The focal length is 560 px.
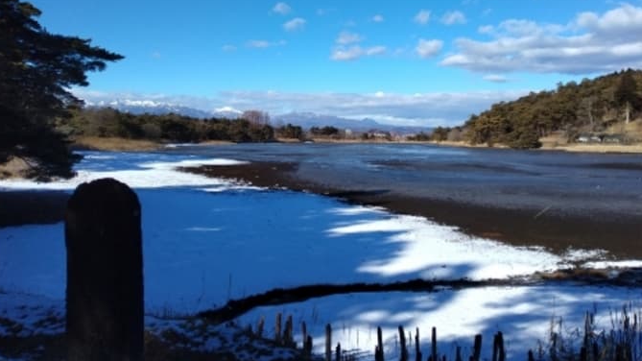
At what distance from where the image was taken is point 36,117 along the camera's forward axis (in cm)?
1553

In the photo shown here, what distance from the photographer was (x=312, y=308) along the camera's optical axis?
8.36 meters

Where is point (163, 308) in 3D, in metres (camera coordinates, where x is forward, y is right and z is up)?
(7.92, -2.23, -1.81)

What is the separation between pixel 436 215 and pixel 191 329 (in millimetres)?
13532

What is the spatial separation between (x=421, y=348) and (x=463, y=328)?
1.02 m

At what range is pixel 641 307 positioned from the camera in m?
8.18

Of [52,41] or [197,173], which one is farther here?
[197,173]

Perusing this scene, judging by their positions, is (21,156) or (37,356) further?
(21,156)

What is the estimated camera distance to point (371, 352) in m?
6.35

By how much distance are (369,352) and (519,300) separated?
10.9 feet

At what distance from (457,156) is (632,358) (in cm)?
5514

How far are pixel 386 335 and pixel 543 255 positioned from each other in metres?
6.28

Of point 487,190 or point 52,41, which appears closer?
point 52,41

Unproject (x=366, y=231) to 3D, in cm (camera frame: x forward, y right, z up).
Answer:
(1433, 116, -132)

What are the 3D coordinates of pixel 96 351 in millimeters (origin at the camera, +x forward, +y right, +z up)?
(3132, -1256, -958)

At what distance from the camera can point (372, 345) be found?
22.0 ft

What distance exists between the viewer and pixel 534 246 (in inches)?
512

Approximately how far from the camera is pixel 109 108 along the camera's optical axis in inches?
3105

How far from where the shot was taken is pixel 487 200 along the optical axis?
21.3 metres

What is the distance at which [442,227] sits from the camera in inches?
607

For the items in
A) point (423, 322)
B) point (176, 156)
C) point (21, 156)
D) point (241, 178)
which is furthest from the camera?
point (176, 156)

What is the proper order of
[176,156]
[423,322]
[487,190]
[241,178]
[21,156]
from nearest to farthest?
[423,322] → [21,156] → [487,190] → [241,178] → [176,156]

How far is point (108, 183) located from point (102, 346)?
908 mm
